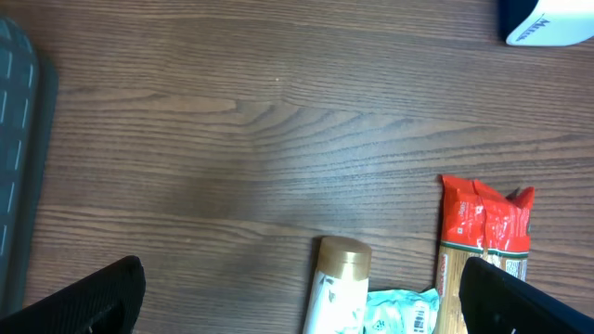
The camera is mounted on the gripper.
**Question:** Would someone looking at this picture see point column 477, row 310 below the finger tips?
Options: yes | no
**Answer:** yes

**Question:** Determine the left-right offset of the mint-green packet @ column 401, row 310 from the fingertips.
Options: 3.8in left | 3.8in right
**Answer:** 3.8in right

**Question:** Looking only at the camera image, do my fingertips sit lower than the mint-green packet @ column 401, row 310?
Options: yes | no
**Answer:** no

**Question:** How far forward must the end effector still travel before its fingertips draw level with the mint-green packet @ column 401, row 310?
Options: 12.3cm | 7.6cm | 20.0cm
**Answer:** 12.3cm

